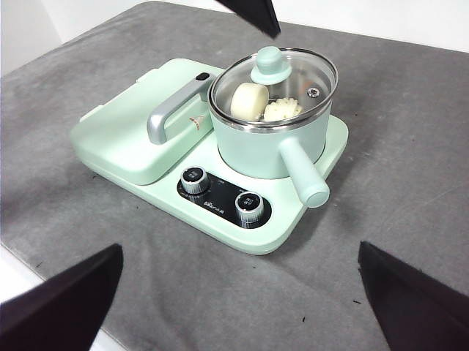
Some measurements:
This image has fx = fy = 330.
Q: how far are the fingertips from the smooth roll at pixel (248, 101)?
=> 33.8cm.
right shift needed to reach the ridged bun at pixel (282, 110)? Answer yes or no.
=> Yes.
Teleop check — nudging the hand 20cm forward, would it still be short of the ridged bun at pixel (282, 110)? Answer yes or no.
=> Yes.
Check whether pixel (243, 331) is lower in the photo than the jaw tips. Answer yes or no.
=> Yes.
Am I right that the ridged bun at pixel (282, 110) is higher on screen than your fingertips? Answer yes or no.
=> Yes.
